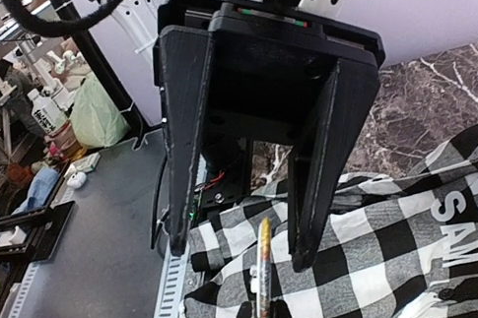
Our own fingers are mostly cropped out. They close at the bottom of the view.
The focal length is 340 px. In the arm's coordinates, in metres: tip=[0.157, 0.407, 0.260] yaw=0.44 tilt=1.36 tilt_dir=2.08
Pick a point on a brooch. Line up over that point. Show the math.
Brooch: pixel (264, 265)
Spot straight below the gripper: below the picture
Offset right in the picture ≈ 0.006 m
Offset up in the picture ≈ 0.008 m
Picture right, in the arm's axes = (cos(yaw), sin(yaw)) = (cos(0.44), sin(0.44)) = (0.905, 0.426)
Picture up, in the arm's axes = (-sin(yaw), cos(yaw)) = (-0.426, 0.905)
Move = offset right * picture right + offset up * picture up = 0.006 * (0.905, 0.426) + 0.008 * (-0.426, 0.905) = (0.002, 0.010) m
Goal = tip + move = (0.157, 0.407) + (0.002, 0.010) = (0.159, 0.417) m
Distance to move = sqrt(0.002^2 + 0.010^2) = 0.010 m
Lined up already (within 0.02 m)? 0.010 < 0.02, so yes
